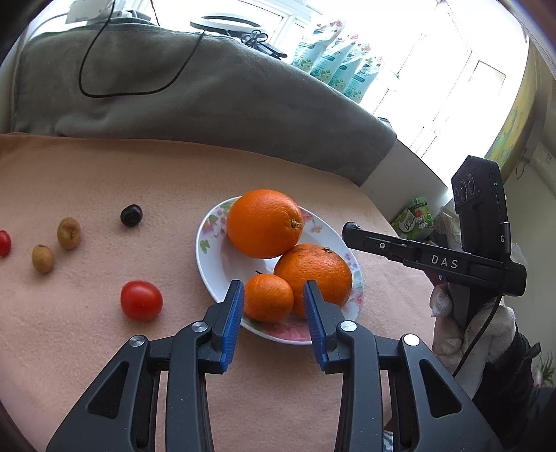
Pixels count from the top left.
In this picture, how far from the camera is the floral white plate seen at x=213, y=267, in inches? 6.7
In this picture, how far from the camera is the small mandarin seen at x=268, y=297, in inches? 5.4
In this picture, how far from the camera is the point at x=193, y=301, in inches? 6.4
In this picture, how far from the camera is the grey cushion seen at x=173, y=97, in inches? 9.1
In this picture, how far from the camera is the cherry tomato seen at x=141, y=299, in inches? 4.8
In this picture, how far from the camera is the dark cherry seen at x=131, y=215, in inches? 6.9
